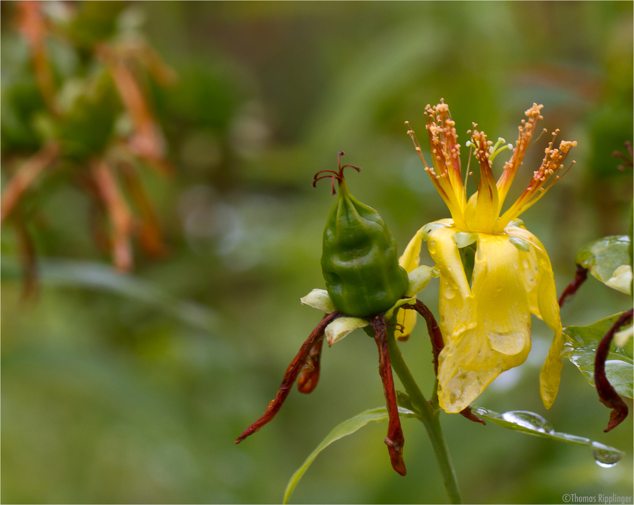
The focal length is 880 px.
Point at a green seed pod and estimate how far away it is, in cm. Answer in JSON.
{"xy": [359, 255], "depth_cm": 11.0}
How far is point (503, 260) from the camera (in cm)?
11.2
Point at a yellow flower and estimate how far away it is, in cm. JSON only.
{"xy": [497, 262], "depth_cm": 11.2}
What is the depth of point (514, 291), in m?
0.111
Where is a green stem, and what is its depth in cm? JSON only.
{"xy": [425, 418], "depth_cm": 11.4}
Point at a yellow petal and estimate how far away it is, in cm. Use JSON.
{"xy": [546, 315], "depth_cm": 11.4}
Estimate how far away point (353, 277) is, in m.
0.109
